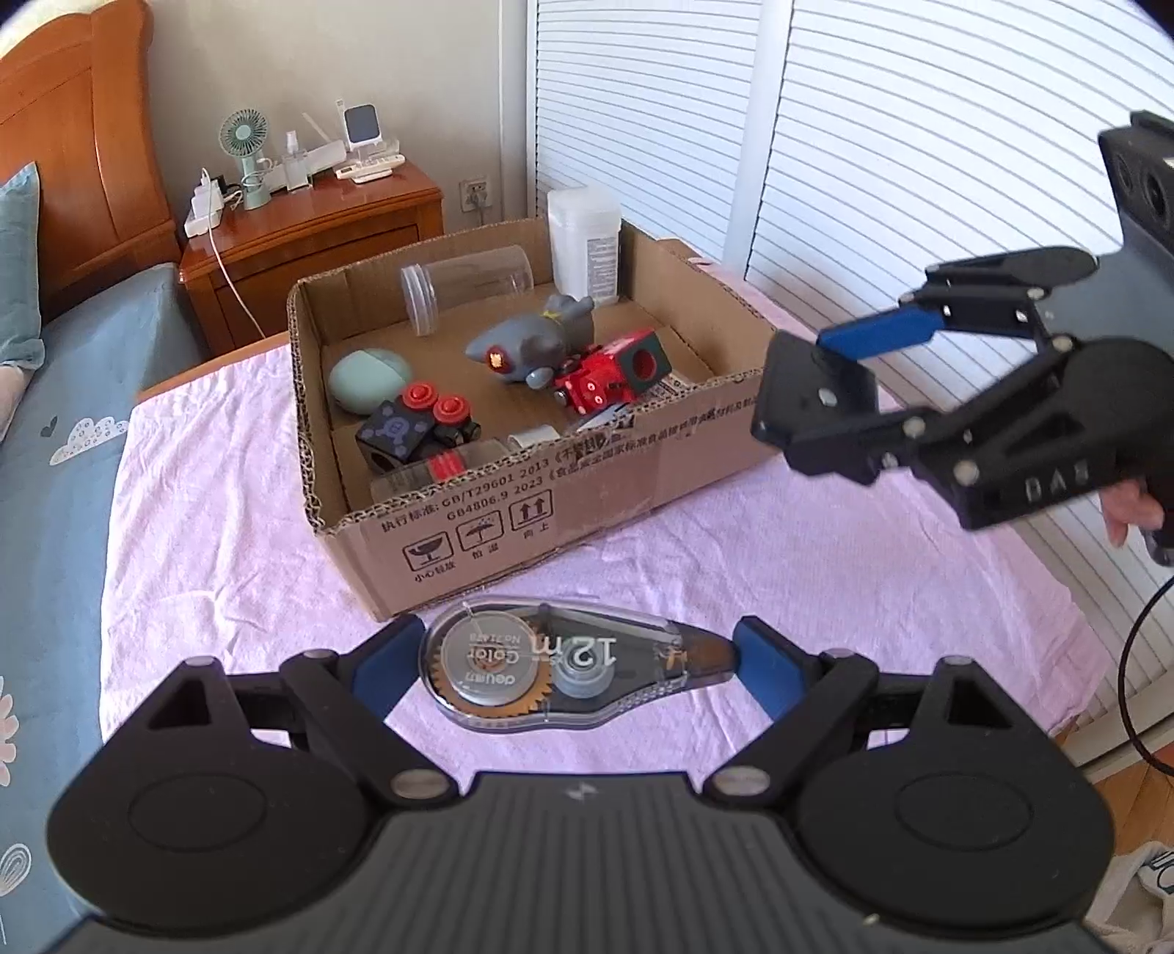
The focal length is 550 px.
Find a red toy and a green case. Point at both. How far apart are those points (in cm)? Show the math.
Red toy: at (613, 371), depth ~ 28.3 cm
Green case: at (367, 375), depth ~ 30.9 cm
Offset across the image ~ 14.7 cm
Depth offset = 30.9 - 28.3 = 2.6 cm
Distance = sqrt(offset across the image**2 + depth offset**2) = sqrt(14.7**2 + 2.6**2) = 14.9 cm
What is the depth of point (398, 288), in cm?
37.7
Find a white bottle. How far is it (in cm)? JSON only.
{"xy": [584, 243], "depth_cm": 36.0}
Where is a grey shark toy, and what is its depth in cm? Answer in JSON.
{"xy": [533, 342], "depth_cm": 29.3}
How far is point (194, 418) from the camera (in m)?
0.341
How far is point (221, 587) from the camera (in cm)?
25.3
